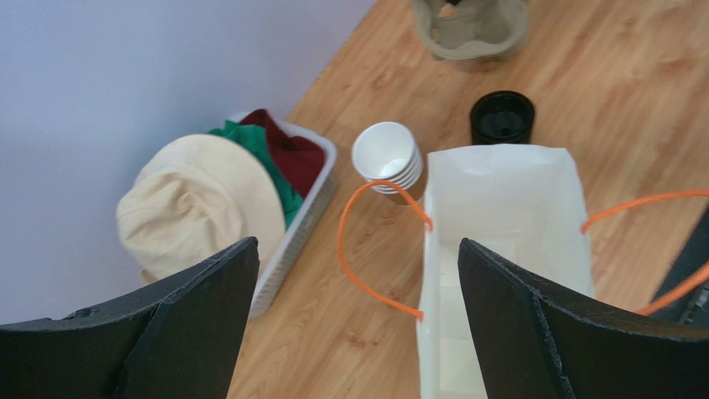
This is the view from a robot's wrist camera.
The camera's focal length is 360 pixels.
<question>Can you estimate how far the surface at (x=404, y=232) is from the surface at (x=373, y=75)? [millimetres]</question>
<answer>about 353 mm</answer>
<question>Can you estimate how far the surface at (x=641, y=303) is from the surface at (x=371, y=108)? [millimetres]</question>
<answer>about 530 mm</answer>
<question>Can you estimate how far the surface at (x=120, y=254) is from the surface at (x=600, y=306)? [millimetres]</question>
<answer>about 760 mm</answer>
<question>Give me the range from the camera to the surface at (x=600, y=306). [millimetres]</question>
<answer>about 79 mm</answer>
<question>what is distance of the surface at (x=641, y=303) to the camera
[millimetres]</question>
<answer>about 445 mm</answer>
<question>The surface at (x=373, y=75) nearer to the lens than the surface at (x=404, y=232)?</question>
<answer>no</answer>
